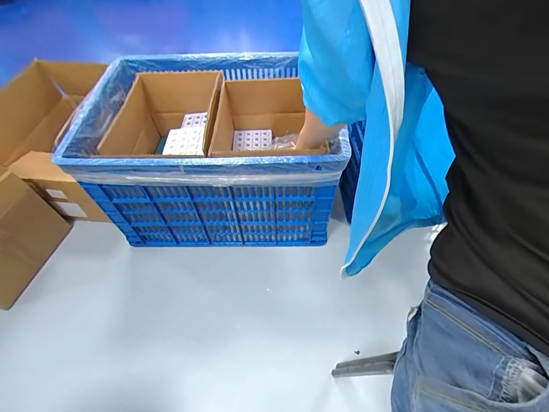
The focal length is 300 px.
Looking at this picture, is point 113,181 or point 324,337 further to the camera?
point 324,337

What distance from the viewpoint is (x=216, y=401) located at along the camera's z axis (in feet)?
2.747

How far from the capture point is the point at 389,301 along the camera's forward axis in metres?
1.006

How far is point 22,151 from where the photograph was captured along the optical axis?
100.6 centimetres

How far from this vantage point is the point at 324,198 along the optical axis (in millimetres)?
807

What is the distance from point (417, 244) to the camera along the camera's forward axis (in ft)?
3.506

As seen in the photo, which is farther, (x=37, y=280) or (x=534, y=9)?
(x=37, y=280)

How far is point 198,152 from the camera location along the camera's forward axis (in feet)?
2.649

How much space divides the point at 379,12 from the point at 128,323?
94.5cm

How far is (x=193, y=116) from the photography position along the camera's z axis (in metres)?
1.024

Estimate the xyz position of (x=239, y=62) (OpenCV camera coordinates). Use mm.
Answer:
(-113, -464, 966)

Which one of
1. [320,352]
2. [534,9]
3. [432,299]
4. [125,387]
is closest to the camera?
[534,9]

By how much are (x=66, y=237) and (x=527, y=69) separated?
49.53 inches

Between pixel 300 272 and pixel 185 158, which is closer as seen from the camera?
pixel 185 158

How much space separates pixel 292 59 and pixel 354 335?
90.4 centimetres

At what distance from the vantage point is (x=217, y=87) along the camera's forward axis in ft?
2.904

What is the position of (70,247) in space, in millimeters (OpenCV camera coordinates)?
(-723, 148, 1058)

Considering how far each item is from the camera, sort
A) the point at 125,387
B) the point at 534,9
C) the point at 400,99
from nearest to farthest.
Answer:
the point at 534,9 → the point at 400,99 → the point at 125,387

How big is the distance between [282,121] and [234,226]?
0.424 meters

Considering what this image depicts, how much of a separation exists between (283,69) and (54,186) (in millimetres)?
813

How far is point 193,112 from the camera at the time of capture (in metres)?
1.037

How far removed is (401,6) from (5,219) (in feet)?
3.484

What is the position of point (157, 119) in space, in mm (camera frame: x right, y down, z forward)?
(-418, -309, 1068)
